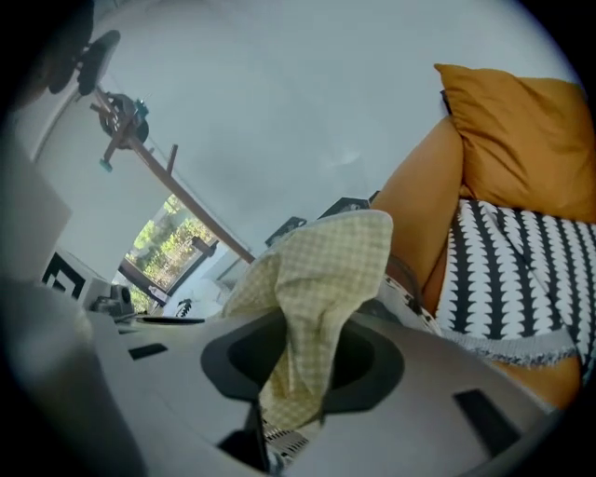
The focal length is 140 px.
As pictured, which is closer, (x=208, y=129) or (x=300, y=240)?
(x=300, y=240)

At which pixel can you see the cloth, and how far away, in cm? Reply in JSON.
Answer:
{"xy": [317, 270], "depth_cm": 9.9}

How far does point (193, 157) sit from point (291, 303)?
3.137 feet

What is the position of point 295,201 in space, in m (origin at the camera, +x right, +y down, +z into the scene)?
(-0.039, -0.268, 0.985)

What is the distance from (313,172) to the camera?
970 mm

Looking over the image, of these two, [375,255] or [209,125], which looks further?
[209,125]

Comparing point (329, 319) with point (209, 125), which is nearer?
point (329, 319)

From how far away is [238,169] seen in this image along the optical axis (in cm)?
75.9

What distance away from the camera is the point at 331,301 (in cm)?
9.4

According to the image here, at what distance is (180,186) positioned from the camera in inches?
12.89

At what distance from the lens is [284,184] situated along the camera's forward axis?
0.912 metres

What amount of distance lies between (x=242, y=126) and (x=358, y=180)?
86.6 centimetres

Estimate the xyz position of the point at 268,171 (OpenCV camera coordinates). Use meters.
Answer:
(-0.207, -0.430, 0.839)

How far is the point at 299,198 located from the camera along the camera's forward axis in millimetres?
992

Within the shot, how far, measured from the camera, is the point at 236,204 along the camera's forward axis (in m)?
0.817

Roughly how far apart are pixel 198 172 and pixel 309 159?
72.3 centimetres

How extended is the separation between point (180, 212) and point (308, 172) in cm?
104.2

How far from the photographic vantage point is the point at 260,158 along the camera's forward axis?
0.791m
